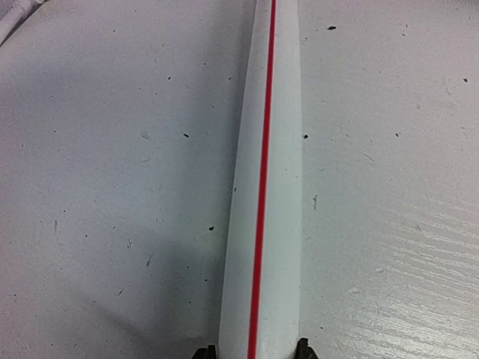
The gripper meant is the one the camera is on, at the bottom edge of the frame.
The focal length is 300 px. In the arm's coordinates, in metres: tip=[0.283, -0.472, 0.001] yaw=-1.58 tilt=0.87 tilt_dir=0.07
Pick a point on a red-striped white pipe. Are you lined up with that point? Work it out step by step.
Red-striped white pipe: pixel (258, 334)
Going straight down, the gripper lands at: (257, 358)
Error right in the picture: about 0.001 m
Error up in the picture: about 0.008 m
Picture right, in the arm's axes = (cos(yaw), sin(yaw)) = (cos(-1.58), sin(-1.58)) = (-0.009, -1.000)
Picture up, in the arm's axes = (-sin(yaw), cos(yaw)) = (1.000, -0.009)
Move = error right * picture right + error up * picture up = 0.001 * (-0.009, -1.000) + 0.008 * (1.000, -0.009) = (0.008, -0.001) m
Target = tip + move = (0.283, -0.472) + (0.008, -0.001) = (0.291, -0.473) m
Distance to move = sqrt(0.008^2 + (-0.001)^2) = 0.008 m
Lined up (within 0.02 m)? 0.008 < 0.02, so yes
